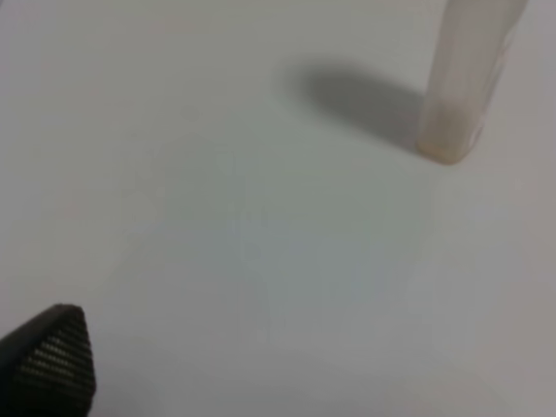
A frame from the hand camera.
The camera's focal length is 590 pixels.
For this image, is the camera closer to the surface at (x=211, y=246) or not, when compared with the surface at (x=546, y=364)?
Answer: No
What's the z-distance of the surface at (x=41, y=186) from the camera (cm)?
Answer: From the lens, the surface at (x=41, y=186) is about 39.6 centimeters away.
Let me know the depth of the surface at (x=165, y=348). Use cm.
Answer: The camera depth at the surface at (x=165, y=348) is 31.9 centimeters.
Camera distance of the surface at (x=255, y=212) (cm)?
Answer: The distance from the camera to the surface at (x=255, y=212) comes out to 37.6 centimeters.
